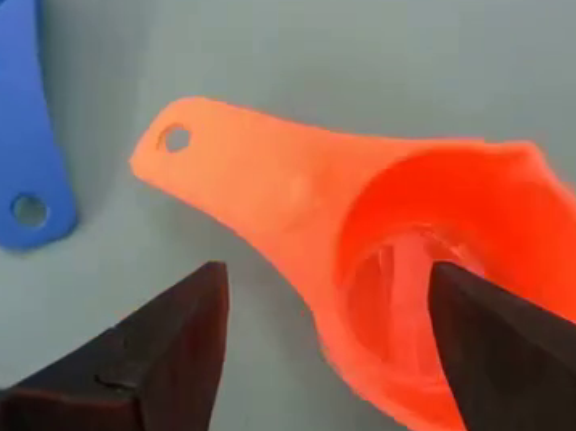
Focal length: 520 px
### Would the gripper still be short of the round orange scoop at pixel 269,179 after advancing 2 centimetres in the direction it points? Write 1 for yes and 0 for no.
1

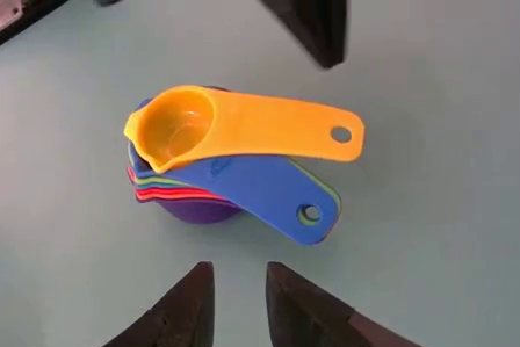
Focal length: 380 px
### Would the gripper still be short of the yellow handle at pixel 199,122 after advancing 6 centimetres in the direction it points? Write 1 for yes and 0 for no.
1

